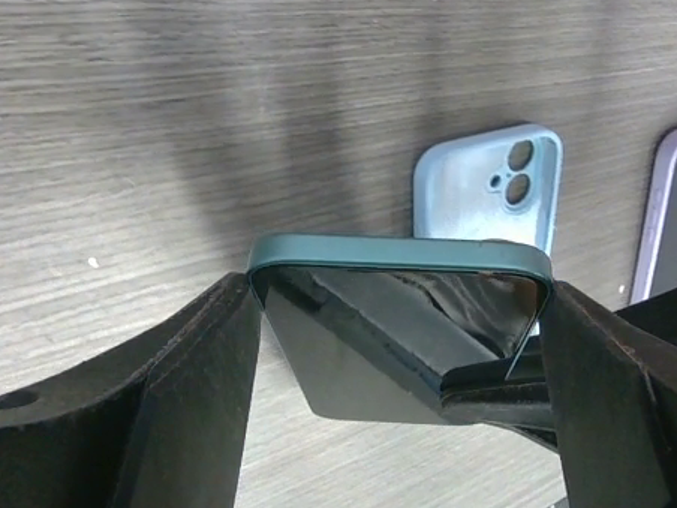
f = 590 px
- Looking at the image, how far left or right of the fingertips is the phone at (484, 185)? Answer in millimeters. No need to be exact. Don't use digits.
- Right by thirty-five millimetres.
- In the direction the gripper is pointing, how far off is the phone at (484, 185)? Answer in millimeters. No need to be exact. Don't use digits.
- Ninety-seven millimetres.
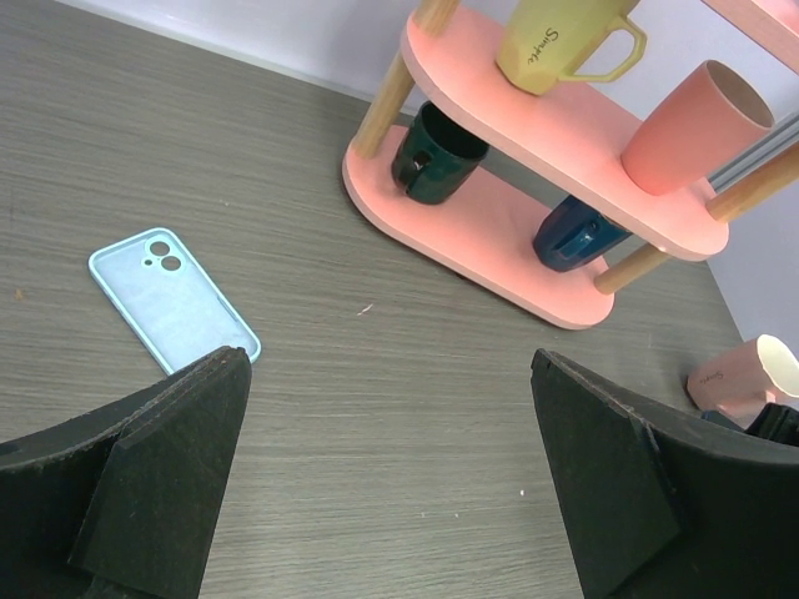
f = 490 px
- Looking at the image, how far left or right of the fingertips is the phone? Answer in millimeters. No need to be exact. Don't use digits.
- Left by two hundred twelve millimetres.
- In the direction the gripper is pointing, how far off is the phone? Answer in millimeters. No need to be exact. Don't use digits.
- Two hundred seven millimetres.
